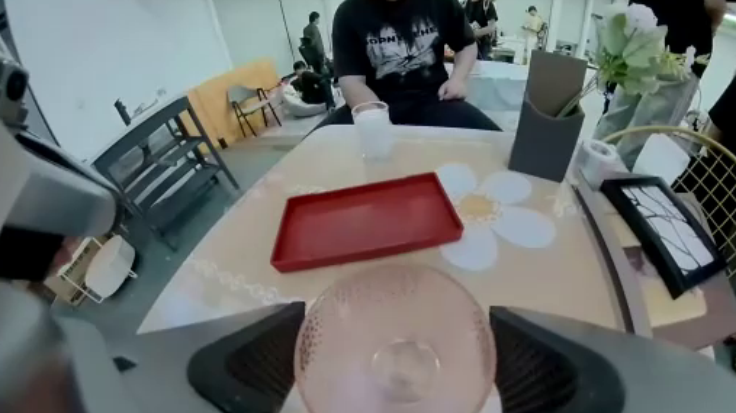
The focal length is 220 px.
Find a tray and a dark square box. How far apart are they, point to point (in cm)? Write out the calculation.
Tray: pixel (366, 223), depth: about 24.7 cm
Dark square box: pixel (550, 136), depth: about 25.3 cm
Offset in the image plane: about 26.4 cm
Depth offset = 25.3 - 24.7 = 0.6 cm
Straight-line distance = sqrt(offset in the image plane^2 + depth offset^2) = sqrt(26.4^2 + 0.6^2) = 26.4 cm
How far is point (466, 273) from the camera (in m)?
0.19
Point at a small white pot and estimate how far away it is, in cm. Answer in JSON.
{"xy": [370, 128], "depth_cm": 31.7}
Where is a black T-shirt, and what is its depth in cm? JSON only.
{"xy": [401, 38], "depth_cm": 64.0}
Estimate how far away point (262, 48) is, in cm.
279.3
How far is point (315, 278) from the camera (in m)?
0.20
